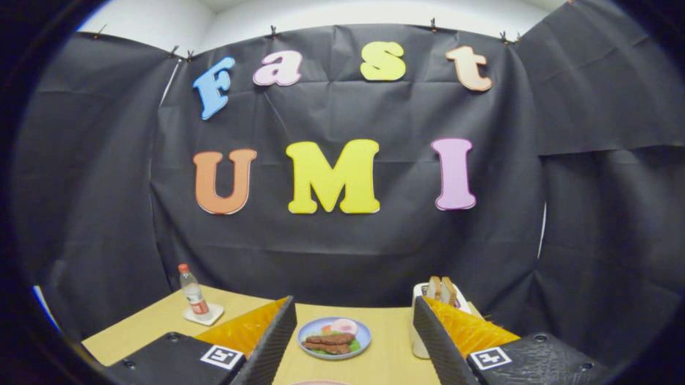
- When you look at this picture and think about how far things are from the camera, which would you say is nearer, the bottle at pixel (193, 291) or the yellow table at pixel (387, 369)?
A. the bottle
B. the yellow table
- B
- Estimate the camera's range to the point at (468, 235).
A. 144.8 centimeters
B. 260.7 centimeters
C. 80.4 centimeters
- C
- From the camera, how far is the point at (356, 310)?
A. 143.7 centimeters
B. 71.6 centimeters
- B
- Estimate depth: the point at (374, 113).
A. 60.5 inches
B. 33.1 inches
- B
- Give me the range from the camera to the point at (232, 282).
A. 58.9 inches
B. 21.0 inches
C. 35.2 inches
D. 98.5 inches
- C
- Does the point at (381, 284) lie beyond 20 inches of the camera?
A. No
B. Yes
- B
